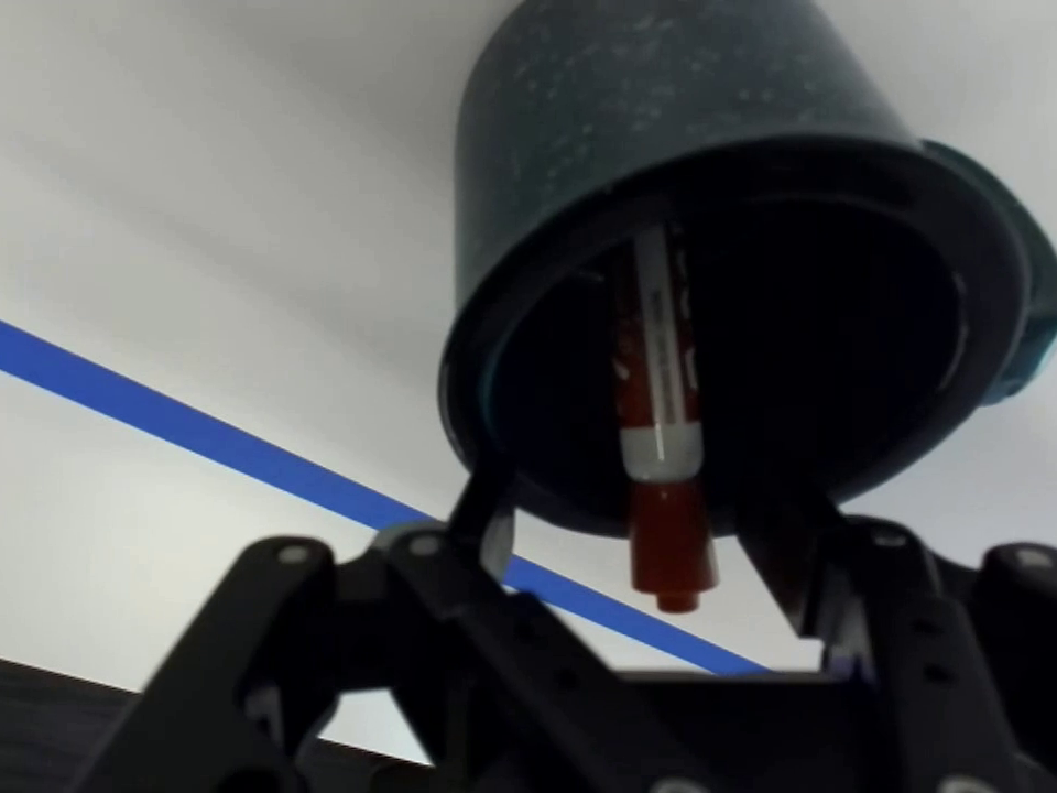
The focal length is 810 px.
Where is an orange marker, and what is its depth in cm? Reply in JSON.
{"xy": [653, 361], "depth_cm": 15.9}
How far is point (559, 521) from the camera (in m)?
0.17
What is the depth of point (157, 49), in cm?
18.8
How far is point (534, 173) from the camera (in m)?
0.13
